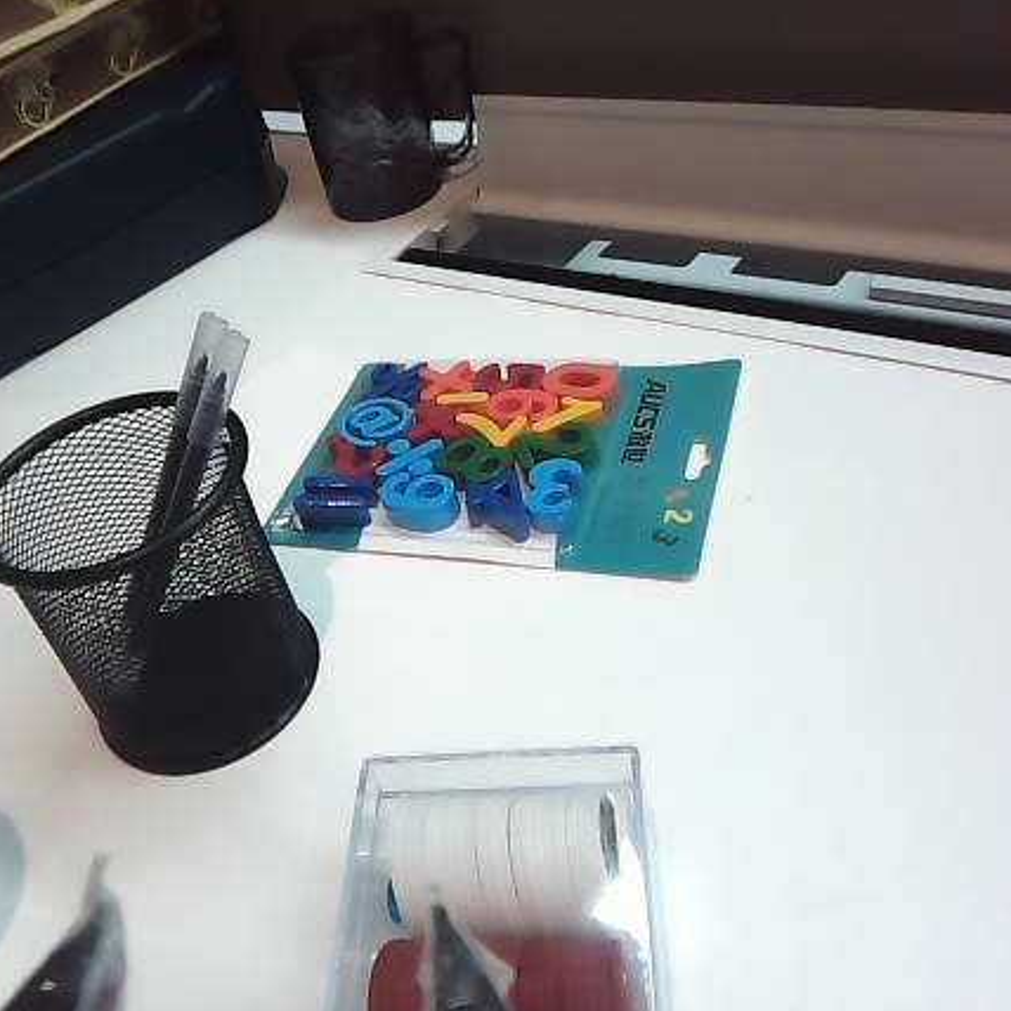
> Which is nearer in depth, the pen container at (178,634) or the dark mug at (367,98)? Answer in JSON.
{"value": "pen container"}
> How broad is the dark mug at (367,98) in inches? A rough figure will do. Answer in JSON.
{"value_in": 4}
